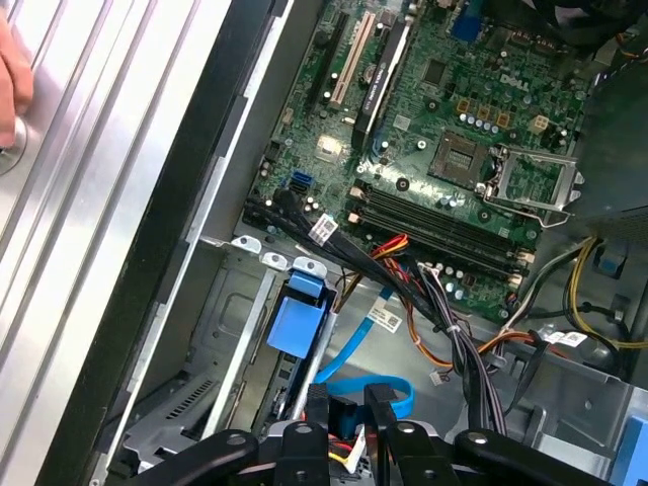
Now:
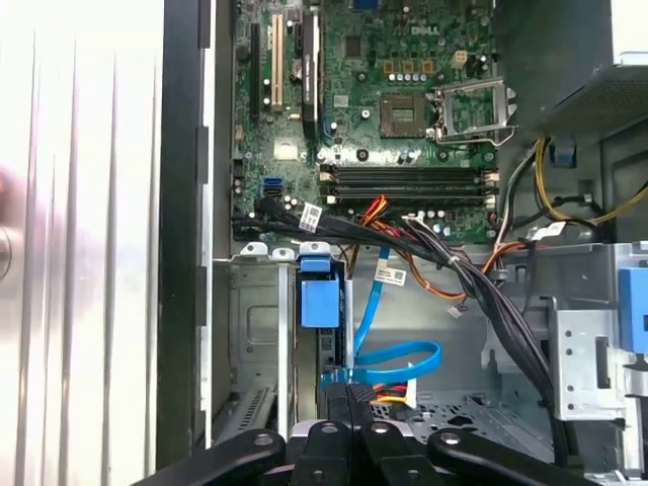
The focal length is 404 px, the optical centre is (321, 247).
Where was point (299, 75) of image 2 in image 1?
[369, 80]
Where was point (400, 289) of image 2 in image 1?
[389, 334]
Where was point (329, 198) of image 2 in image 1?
[351, 216]
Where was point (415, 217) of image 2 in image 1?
[432, 268]
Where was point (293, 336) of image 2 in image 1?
[253, 350]
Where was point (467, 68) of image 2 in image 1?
[543, 136]
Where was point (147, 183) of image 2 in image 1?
hidden
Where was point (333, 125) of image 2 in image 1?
[385, 143]
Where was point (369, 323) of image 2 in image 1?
[345, 358]
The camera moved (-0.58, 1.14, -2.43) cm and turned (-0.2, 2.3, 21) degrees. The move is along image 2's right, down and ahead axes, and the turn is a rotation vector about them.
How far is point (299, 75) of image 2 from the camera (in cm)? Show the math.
Match in image 1: (369, 80)
Lens distortion: small
Corrected for the turn = (369, 80) rotated by (0.2, -2.3, -21) degrees = (290, 75)
Shift in x = 290 - 299 = -9 px, too small to triangulate
Depth by eye: about 37.2 cm
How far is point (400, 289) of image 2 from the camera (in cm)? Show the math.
Match in image 1: (389, 334)
Lens distortion: small
Corrected for the turn = (389, 334) rotated by (0.2, -2.3, -21) degrees = (399, 305)
Shift in y = 305 - 289 = 16 px
Pixels from centre = 305 - 247 = 58 px
Depth = (focal length * move down - pixels from centre * move ahead) / shift = (404 * 1.14 - 58 * (-2.43)) / 16 = (460.56 - (-140.94)) / 16 = 601.5 / 16 = 37.6 cm
